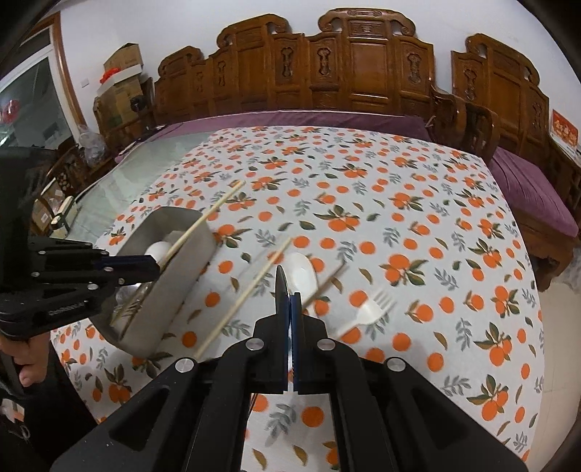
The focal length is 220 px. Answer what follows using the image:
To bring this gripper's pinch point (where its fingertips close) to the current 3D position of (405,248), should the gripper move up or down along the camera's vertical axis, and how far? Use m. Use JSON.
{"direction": "up", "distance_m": 0.032}

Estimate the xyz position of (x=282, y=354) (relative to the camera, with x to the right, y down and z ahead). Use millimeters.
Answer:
(-2, 41, 77)

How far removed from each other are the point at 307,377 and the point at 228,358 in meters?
0.028

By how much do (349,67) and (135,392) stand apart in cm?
140.2

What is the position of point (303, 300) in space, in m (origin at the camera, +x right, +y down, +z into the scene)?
(0.015, 0.060, 0.237)

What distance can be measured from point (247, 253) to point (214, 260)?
0.158 feet

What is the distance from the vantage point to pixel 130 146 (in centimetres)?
128.5

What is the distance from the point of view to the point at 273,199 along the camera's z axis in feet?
1.204

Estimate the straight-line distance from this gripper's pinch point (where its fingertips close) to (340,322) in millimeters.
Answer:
111

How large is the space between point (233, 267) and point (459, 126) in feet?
2.268

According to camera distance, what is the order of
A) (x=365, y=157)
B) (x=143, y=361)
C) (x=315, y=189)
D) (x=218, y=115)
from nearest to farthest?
(x=143, y=361) < (x=315, y=189) < (x=365, y=157) < (x=218, y=115)

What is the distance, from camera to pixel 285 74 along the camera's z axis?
1017mm

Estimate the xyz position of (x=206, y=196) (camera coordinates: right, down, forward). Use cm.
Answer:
(-15.9, -9.4, 40.5)

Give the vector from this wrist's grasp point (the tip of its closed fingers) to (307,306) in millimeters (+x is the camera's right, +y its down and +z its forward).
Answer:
(19, 29, 104)

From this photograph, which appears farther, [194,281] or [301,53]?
[301,53]

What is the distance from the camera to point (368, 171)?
1.285 ft

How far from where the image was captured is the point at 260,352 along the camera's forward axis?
0.247 ft

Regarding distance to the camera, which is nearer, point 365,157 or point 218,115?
point 365,157

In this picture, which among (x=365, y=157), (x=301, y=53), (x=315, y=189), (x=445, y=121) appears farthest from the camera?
(x=301, y=53)

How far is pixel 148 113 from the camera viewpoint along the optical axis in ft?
4.698

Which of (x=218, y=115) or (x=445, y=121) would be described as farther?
(x=218, y=115)

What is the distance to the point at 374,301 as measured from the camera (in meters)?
0.220

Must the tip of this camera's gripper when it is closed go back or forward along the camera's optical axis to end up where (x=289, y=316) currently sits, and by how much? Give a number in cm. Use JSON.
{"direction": "back", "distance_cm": 2.8}

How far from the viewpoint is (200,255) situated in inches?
10.91

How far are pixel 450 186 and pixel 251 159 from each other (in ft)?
1.405

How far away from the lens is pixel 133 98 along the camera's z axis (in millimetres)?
1204

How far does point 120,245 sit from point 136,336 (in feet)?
0.859
